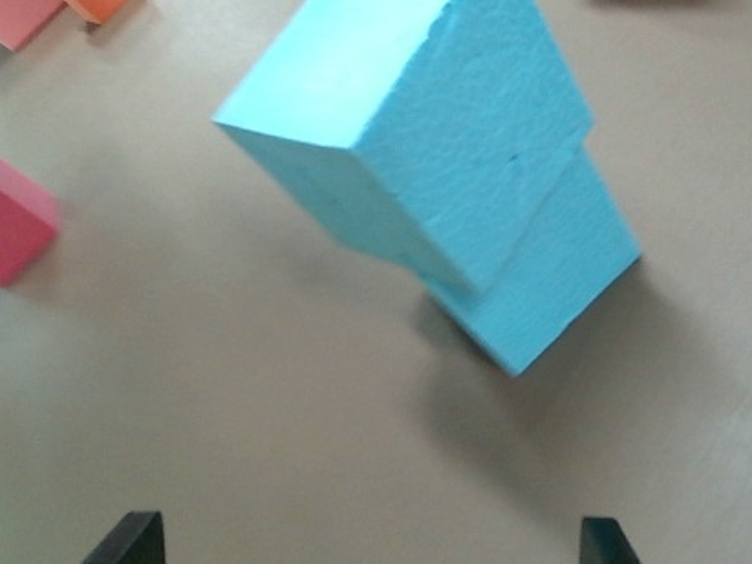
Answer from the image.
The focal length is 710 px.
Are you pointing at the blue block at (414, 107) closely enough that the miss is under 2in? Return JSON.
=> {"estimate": false}
